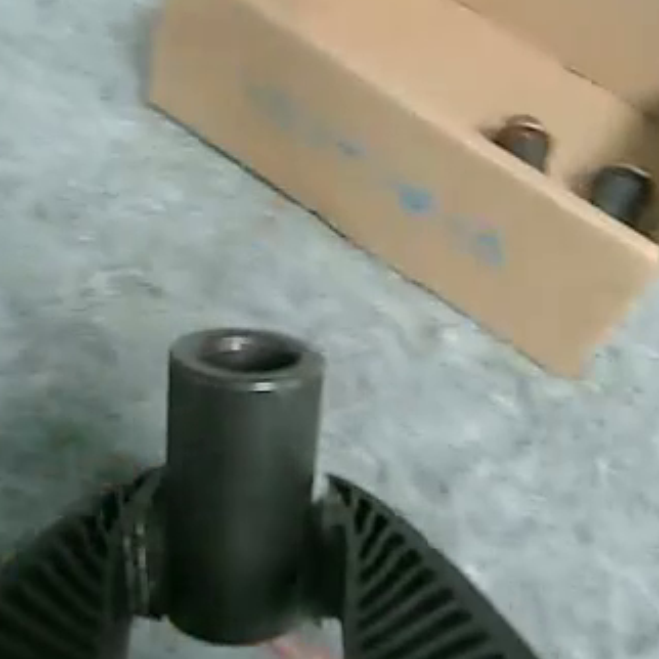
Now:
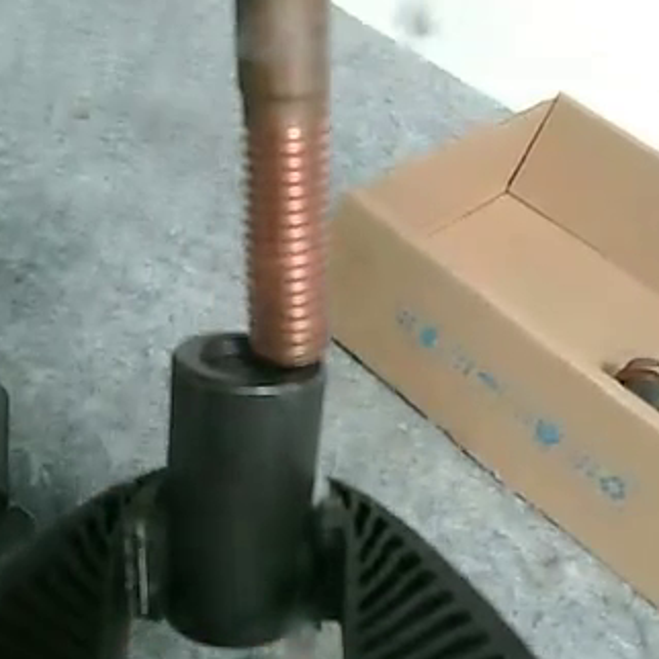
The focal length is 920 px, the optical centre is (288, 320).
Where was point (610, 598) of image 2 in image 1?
[492, 361]
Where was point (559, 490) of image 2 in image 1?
[436, 259]
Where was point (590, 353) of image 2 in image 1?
[464, 116]
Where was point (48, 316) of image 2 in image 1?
out of view
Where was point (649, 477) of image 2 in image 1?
[522, 233]
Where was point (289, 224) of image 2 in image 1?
moved
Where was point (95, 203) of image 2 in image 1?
out of view
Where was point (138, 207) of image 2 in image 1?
out of view
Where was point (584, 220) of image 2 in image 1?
out of view
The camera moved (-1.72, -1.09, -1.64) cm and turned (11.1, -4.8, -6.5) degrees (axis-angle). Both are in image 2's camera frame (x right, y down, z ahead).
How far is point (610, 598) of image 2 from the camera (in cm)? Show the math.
Same point in image 1: (492, 361)
Lens distortion: small
Without the rotation = (492, 361) rotated by (-11.1, 4.8, 6.5) degrees = (566, 575)
Shift in x = 566 - 610 = -44 px
Pixels from centre = 566 - 288 = 278 px
Depth = (focal length · move right - pixels from centre · move ahead) / shift = (920 · (-1.72) - 278 · (-1.64)) / (-44) = (-1582.4 - (-455.92)) / (-44) = -1126.48 / (-44) = 25.6 cm
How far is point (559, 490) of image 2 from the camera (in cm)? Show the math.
Same point in image 1: (436, 259)
Lens distortion: small
Without the rotation = (436, 259) rotated by (-11.1, 4.8, 6.5) degrees = (514, 460)
Shift in x = 514 - 559 = -45 px
Pixels from centre = 514 - 288 = 226 px
Depth = (focal length · move right - pixels from centre · move ahead) / shift = (920 · (-1.72) - 226 · (-1.64)) / (-45) = (-1582.4 - (-370.64)) / (-45) = -1211.76 / (-45) = 26.9 cm
